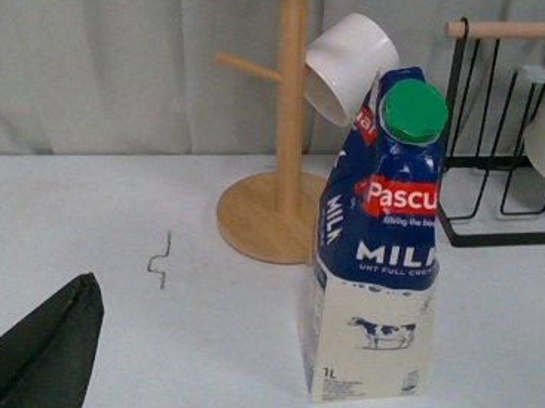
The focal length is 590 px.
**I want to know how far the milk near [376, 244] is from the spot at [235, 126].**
Approximately 34.2 cm.

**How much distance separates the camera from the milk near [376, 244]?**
Approximately 28.5 cm.

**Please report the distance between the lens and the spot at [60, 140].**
Approximately 61.2 cm.

